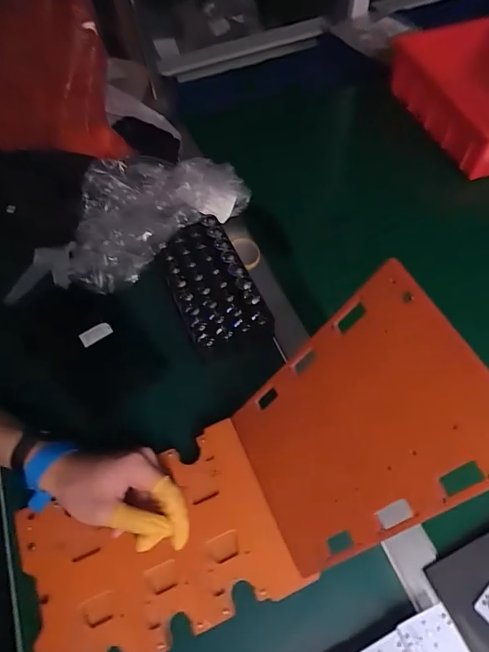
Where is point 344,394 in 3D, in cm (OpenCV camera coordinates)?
(8.3, 5.7, 35.8)

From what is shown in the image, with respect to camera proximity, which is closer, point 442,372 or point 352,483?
point 442,372

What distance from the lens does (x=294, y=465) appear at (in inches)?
15.64

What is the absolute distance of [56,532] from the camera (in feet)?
1.341

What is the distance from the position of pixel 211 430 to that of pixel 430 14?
102.8 centimetres

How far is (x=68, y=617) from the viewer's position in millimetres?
373

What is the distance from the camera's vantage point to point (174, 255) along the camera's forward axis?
1.874 ft

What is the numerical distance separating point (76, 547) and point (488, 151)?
71.9 centimetres

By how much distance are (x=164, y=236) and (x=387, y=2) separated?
2.867 ft

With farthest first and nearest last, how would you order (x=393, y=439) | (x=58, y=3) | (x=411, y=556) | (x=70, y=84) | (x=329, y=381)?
1. (x=70, y=84)
2. (x=58, y=3)
3. (x=411, y=556)
4. (x=329, y=381)
5. (x=393, y=439)

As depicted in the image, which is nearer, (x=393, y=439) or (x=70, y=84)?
(x=393, y=439)

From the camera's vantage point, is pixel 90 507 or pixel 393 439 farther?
pixel 90 507

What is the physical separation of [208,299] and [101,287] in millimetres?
145

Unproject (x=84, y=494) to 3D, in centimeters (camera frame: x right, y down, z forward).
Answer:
(-13.9, 14.6, 37.2)

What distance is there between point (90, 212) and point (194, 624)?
47.3 cm

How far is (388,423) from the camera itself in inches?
12.78

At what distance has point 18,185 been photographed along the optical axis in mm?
589

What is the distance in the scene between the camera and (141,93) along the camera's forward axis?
748 mm

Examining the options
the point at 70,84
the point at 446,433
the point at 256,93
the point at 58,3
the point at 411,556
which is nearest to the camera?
the point at 446,433

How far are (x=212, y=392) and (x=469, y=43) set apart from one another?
688 mm

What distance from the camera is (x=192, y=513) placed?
417mm

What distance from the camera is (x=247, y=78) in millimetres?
891

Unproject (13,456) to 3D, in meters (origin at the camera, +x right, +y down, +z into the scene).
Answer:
(-0.222, 0.125, 0.412)
